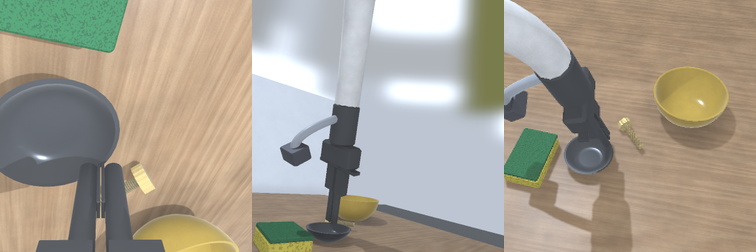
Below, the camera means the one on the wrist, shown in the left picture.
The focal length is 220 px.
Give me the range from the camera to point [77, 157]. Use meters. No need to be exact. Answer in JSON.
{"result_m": 0.16}
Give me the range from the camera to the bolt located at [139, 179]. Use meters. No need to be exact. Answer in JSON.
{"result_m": 0.18}
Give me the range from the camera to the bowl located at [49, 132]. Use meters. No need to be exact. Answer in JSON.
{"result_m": 0.14}
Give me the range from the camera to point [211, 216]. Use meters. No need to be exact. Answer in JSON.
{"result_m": 0.30}
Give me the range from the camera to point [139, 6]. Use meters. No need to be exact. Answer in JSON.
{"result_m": 0.12}
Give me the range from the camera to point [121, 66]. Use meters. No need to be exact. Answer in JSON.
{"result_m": 0.14}
